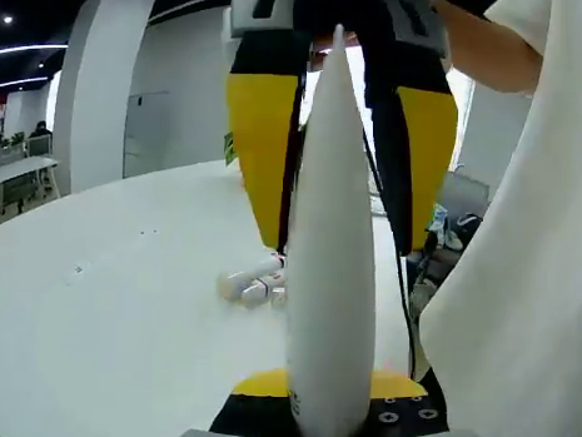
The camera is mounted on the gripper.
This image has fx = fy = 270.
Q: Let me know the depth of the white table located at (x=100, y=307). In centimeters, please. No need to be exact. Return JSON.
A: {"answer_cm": 32}
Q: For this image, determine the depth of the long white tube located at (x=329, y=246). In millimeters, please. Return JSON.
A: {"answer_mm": 62}
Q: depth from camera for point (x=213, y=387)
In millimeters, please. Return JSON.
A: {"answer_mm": 246}
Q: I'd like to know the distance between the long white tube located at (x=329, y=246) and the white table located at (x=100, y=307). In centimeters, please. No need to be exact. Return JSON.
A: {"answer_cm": 43}
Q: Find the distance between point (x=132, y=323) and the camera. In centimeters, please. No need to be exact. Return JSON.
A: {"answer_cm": 31}
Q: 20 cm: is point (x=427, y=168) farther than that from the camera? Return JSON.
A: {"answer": false}
